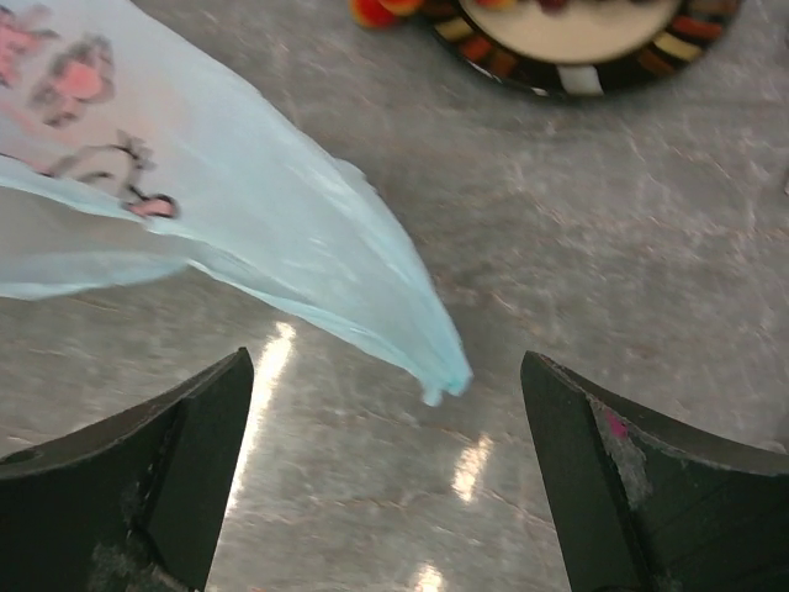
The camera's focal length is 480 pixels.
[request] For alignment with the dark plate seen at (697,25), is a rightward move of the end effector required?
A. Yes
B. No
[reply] A
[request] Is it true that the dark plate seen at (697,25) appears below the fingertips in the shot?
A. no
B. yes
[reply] A
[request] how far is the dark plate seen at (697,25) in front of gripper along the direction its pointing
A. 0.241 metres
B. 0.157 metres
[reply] A
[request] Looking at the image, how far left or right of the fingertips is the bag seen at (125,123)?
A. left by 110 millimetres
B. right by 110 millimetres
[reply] A
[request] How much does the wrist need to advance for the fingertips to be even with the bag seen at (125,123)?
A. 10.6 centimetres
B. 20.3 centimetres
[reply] A
